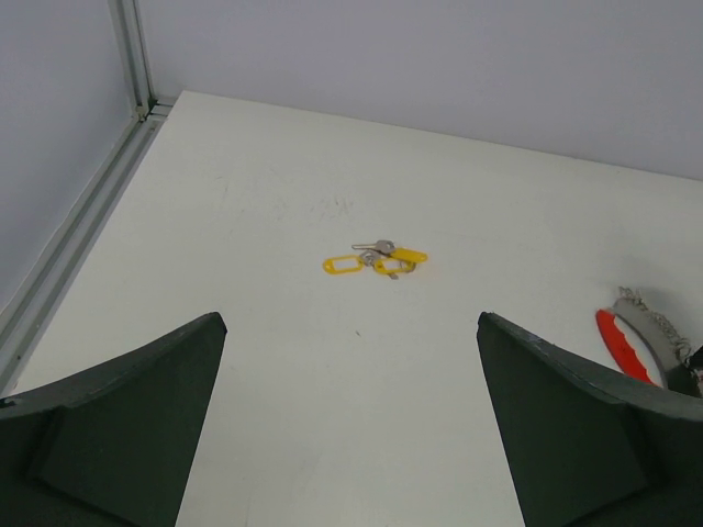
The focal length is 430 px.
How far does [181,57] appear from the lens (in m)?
0.659

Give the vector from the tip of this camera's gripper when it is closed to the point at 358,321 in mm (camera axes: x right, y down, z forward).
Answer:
(7, 37, 314)

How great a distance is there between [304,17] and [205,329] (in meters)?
0.615

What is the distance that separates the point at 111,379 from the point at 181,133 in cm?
61.4

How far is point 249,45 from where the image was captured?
64.3cm

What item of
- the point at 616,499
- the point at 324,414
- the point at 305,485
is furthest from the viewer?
the point at 324,414

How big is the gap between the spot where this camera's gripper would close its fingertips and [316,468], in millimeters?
260

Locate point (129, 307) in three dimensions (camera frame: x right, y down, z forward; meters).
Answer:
(-0.225, 0.038, 0.428)

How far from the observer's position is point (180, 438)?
0.113 meters

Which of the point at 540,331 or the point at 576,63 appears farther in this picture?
the point at 576,63

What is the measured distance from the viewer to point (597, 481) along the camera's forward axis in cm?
7.7

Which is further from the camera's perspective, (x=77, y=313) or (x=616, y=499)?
(x=77, y=313)

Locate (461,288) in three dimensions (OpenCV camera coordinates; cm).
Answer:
(13.0, 2.2, 52.0)

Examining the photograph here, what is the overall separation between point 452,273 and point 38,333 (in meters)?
0.451

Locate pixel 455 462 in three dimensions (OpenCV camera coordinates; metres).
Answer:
(0.090, 0.171, 0.382)

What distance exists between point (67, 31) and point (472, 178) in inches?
22.24

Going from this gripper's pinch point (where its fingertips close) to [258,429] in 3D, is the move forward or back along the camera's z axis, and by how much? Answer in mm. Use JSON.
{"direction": "forward", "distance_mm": 223}

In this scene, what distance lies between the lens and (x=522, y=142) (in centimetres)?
75.9

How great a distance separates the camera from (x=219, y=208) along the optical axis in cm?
53.9

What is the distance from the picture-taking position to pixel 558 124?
732 mm

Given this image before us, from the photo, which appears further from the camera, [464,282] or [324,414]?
[464,282]

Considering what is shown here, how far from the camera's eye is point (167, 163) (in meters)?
0.578

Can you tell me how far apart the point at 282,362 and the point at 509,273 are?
310mm

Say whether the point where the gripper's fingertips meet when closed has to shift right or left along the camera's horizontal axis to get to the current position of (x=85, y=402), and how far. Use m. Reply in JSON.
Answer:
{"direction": "left", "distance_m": 0.045}

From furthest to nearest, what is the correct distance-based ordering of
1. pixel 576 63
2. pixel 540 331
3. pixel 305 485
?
pixel 576 63 > pixel 540 331 > pixel 305 485

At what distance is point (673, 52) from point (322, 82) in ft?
1.746

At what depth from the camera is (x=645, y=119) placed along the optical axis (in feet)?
2.364
